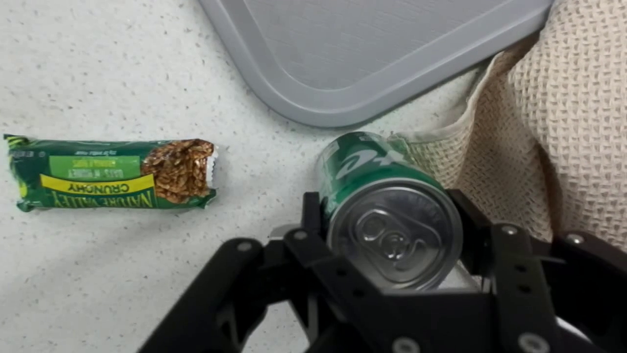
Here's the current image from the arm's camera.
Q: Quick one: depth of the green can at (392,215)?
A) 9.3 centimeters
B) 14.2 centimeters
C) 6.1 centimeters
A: B
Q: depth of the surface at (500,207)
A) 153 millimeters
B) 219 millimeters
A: B
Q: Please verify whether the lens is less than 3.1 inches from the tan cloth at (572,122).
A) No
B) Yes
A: A
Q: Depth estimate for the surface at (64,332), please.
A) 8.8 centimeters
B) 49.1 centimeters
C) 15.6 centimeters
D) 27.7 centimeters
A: D
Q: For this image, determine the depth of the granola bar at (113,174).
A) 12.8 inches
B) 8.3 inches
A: B
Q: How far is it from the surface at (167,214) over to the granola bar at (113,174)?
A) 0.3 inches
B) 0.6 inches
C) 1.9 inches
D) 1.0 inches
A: C
